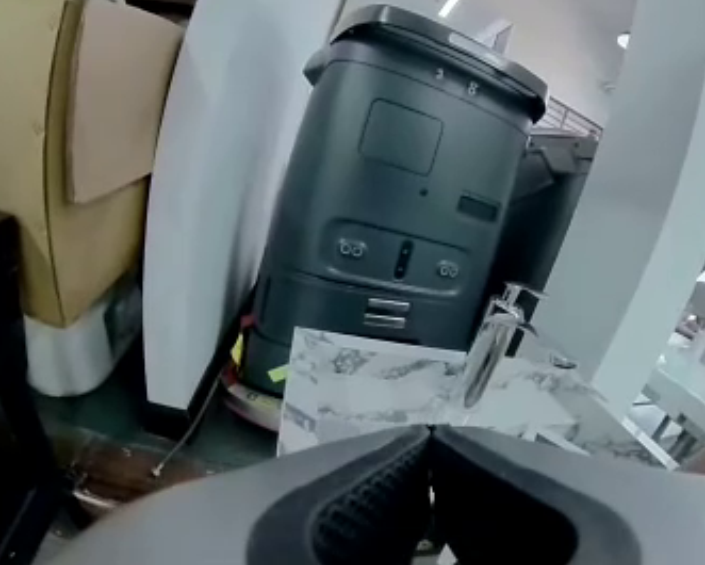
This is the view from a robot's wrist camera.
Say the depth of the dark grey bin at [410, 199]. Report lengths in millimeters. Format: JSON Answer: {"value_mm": 653}
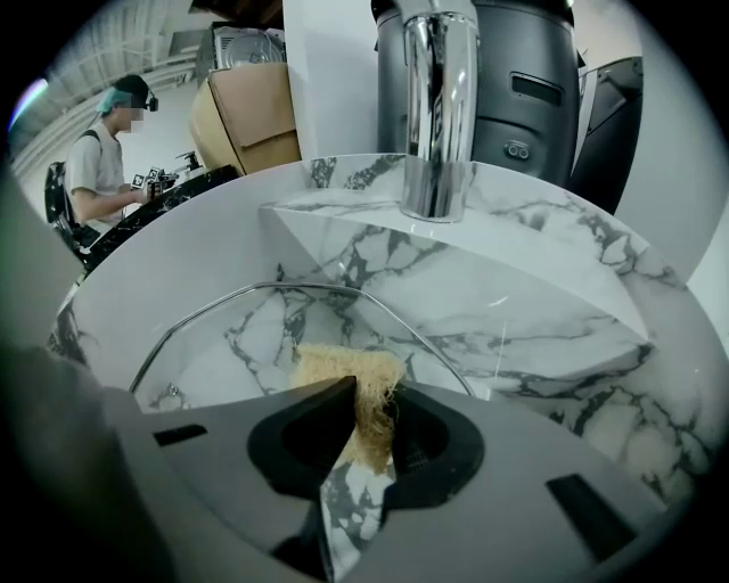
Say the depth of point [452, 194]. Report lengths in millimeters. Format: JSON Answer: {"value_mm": 97}
